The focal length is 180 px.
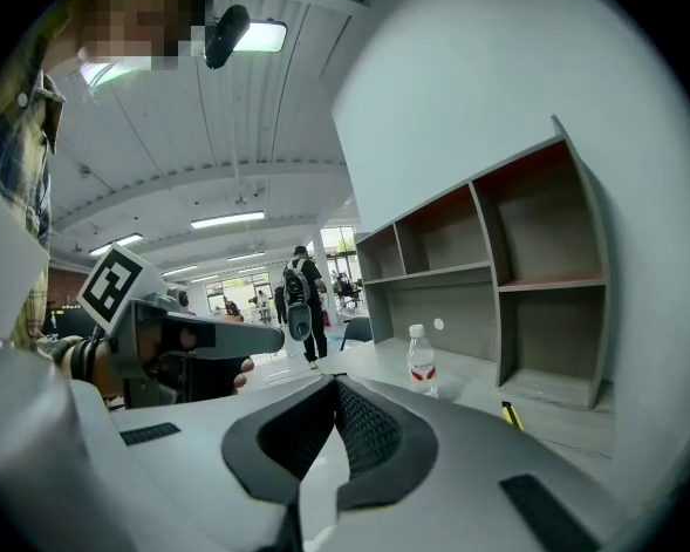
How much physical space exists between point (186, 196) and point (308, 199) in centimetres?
218.6

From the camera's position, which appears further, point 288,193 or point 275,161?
point 288,193

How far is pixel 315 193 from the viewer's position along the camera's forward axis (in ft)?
10.609

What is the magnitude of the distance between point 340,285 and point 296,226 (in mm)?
1794

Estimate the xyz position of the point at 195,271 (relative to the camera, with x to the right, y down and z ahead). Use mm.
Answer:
(-3997, -167, 3860)

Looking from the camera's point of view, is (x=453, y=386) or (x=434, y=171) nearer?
(x=453, y=386)

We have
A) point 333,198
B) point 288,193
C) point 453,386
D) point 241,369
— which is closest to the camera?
point 241,369

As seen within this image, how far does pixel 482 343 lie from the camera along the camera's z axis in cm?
51.2

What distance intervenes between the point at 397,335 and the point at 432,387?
0.602m

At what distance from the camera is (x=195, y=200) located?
226.0 centimetres

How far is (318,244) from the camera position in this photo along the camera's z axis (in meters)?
4.153

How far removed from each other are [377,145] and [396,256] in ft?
1.910

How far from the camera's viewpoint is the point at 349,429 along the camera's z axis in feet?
0.271

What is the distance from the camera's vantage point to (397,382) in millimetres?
524

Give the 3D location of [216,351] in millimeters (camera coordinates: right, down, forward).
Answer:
(-103, 59, 115)

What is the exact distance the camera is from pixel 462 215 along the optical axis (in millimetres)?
529

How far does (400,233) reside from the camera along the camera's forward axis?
652 millimetres

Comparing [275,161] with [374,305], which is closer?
[374,305]

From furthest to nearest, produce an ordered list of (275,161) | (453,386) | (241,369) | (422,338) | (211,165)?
(275,161) > (211,165) > (453,386) > (422,338) > (241,369)

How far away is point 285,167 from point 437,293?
2.598 m

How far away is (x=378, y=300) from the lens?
94.2cm

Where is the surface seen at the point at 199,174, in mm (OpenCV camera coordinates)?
(-1872, -1360, 1734)

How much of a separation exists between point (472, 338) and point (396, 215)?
2.006 feet
